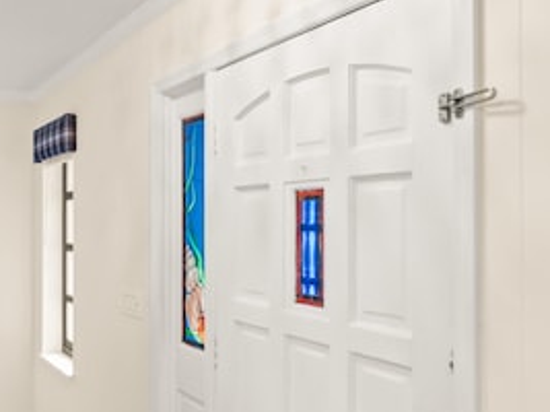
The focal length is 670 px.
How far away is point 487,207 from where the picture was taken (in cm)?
147

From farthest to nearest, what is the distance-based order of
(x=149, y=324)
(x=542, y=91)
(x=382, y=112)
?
(x=149, y=324) > (x=382, y=112) > (x=542, y=91)

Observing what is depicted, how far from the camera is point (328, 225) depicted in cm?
189

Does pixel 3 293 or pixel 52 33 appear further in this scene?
pixel 3 293

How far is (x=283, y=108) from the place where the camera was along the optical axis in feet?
6.76

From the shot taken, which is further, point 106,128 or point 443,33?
point 106,128

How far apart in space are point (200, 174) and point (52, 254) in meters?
2.36

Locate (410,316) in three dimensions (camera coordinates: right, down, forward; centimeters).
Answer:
(30, 26, 165)

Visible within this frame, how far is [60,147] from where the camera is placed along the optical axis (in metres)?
3.83

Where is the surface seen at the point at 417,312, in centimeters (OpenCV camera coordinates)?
(31, 24, 164)

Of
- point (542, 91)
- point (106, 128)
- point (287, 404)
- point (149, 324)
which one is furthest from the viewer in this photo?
point (106, 128)

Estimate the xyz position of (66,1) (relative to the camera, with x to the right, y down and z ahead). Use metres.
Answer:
(-0.89, -0.88, 2.74)

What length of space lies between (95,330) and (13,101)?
2.07 meters

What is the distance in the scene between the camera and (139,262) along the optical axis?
9.68ft

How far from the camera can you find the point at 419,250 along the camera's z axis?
1.63 m

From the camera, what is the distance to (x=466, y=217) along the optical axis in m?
1.48

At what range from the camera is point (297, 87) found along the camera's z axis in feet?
6.64

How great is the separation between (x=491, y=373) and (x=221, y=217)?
1131 millimetres

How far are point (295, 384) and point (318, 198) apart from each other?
0.55 m

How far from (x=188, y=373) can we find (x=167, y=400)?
20 cm

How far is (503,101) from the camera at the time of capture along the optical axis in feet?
4.71

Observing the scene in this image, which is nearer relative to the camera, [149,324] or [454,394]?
[454,394]

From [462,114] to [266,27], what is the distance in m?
0.82
